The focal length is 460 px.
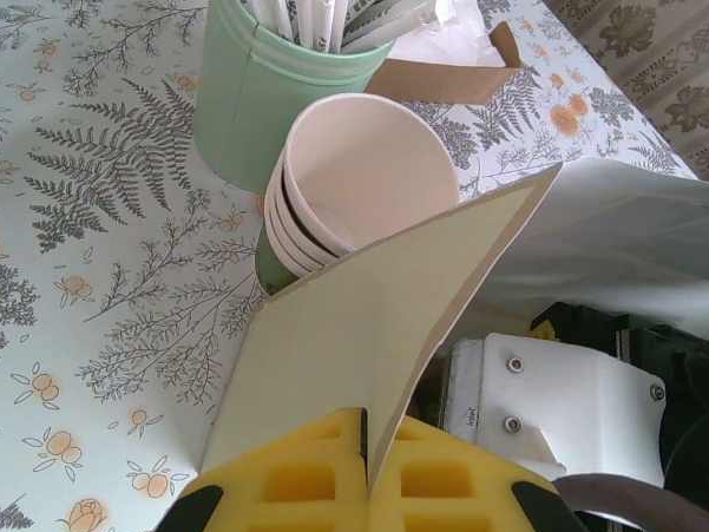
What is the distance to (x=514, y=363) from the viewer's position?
16.0cm

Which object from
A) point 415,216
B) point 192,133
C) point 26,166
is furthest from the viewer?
point 192,133

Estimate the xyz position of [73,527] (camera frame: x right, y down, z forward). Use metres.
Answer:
(-0.158, 0.148, 0.258)

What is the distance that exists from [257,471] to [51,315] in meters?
0.277

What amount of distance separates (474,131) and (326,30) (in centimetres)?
30.3

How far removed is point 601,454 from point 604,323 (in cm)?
6.3

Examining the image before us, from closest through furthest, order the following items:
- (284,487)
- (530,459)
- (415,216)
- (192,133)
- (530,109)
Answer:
(284,487), (530,459), (415,216), (192,133), (530,109)

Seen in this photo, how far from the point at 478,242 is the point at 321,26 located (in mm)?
152

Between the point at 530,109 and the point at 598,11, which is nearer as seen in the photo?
the point at 530,109

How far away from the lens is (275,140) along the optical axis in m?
0.293

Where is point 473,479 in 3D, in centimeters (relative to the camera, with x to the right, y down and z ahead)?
(1.7, 3.1, 6.6)

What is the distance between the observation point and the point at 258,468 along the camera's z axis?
0.069 m

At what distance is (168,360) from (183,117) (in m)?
0.187

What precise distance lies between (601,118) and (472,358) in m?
0.523

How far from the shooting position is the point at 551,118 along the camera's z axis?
526 millimetres

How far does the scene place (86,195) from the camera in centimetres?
31.4

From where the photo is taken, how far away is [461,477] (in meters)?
0.069

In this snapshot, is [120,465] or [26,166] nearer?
[120,465]

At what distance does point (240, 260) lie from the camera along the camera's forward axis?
340 mm

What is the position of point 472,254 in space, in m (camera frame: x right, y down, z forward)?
(0.024, -0.002, 0.092)

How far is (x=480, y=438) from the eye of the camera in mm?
152

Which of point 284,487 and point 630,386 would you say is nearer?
point 284,487

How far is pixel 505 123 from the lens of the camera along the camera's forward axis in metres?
0.493
